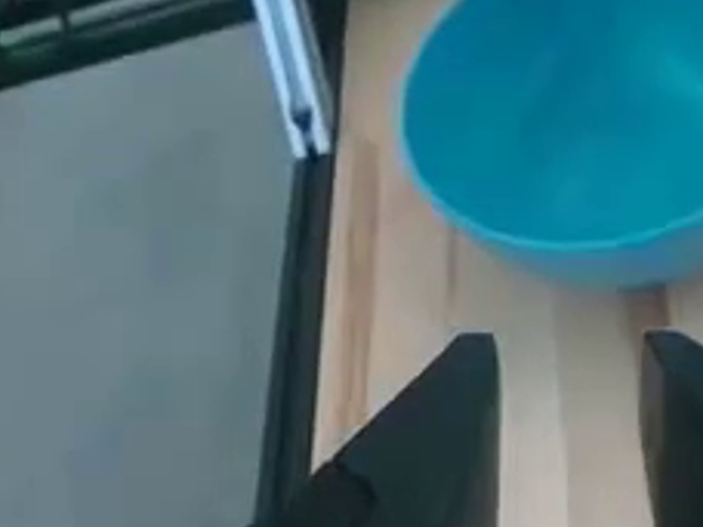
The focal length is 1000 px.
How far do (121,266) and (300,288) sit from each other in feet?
4.48

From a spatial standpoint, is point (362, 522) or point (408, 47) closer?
point (362, 522)

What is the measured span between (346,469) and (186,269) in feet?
5.37

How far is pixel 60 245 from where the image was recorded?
184.3 centimetres

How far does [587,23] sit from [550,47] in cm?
1.8

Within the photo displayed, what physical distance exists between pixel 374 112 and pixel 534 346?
0.514 ft

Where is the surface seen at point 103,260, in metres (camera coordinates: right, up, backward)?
(-0.417, 0.008, -1.781)

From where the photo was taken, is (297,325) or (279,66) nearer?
(297,325)

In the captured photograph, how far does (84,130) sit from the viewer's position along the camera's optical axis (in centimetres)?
200.0

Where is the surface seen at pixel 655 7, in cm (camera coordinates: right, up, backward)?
(11.9, 10.0, -37.6)

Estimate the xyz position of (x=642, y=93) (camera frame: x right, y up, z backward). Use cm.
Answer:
(11.7, 6.8, -38.8)

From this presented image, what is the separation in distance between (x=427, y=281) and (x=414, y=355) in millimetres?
34

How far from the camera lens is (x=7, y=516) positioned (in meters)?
1.56

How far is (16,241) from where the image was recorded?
74.60 inches

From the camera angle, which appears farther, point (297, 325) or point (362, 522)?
point (297, 325)

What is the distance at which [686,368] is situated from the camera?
0.303 feet

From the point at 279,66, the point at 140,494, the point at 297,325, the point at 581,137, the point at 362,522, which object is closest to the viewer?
the point at 362,522

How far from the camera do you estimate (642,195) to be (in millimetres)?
375

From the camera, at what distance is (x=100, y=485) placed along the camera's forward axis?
152.3cm

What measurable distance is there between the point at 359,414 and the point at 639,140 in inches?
6.03

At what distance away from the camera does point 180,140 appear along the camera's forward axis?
187.3cm

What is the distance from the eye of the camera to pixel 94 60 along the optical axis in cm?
59.0

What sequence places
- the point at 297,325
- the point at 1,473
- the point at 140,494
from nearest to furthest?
the point at 297,325, the point at 140,494, the point at 1,473
